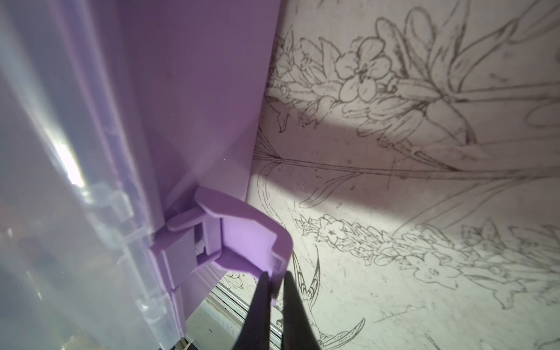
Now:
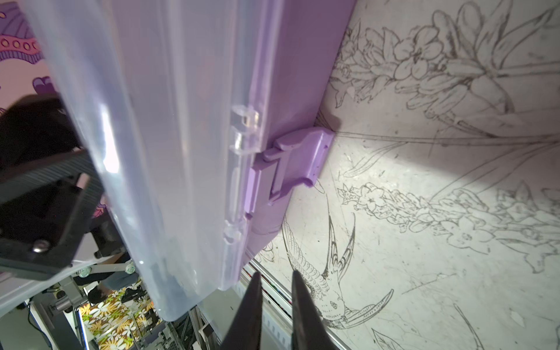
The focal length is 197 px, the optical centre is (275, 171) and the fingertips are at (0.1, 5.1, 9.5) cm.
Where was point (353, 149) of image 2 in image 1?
[305, 179]
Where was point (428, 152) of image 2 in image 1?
[386, 184]
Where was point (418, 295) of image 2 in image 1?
[390, 325]
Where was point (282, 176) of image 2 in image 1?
[217, 234]
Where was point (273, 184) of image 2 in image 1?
[205, 246]
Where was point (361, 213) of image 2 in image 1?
[323, 245]
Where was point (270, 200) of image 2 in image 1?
[203, 264]
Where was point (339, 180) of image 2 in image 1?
[295, 210]
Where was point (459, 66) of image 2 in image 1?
[412, 88]
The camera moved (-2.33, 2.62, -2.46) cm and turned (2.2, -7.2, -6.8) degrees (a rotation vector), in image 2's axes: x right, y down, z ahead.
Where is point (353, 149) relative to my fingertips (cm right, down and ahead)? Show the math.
Match in image 1: (305, 179)
Lens distortion: small
Without the rotation = (305, 179) rotated by (-2.2, 7.2, 6.8) degrees = (329, 192)
Disparity in y = 192 - 149 = 43 px
Pixels from centre = 192 - 171 = 21 px
Depth = (focal length × move down - pixels from centre × move ahead) / disparity = (197 × 2.62 - 21 × (-2.46)) / 43 = (516.14 - (-51.66)) / 43 = 567.8 / 43 = 13.2 cm
Right of the camera = (x - centre x) × depth / focal length = (353 - 275) × 13.2 / 197 = 5.2 cm
Down from the camera = (y - centre y) × depth / focal length = (149 - 171) × 13.2 / 197 = -1.5 cm
From the fingertips = (right, down, depth) - fingertips = (5.2, -1.5, 13.2) - (0.1, 5.1, 9.5) = (5.1, -6.6, 3.7) cm
If I closed now, would that point be between the fingertips? no
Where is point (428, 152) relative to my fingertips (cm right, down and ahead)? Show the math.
Match in image 1: (386, 184)
Lens distortion: small
Without the rotation = (386, 184) rotated by (-2.2, 7.2, 6.8) degrees = (419, 209)
Disparity in y = 209 - 152 = 57 px
Pixels from centre = 209 - 171 = 38 px
Depth = (focal length × move down - pixels from centre × move ahead) / disparity = (197 × 2.62 - 38 × (-2.46)) / 57 = (516.14 - (-93.48)) / 57 = 609.62 / 57 = 10.7 cm
Right of the camera = (x - centre x) × depth / focal length = (428 - 275) × 10.7 / 197 = 8.3 cm
Down from the camera = (y - centre y) × depth / focal length = (152 - 171) × 10.7 / 197 = -1.0 cm
From the fingertips = (right, down, depth) - fingertips = (8.3, -1.0, 10.7) - (0.1, 5.1, 9.5) = (8.2, -6.1, 1.2) cm
If I closed now, would that point be between the fingertips? no
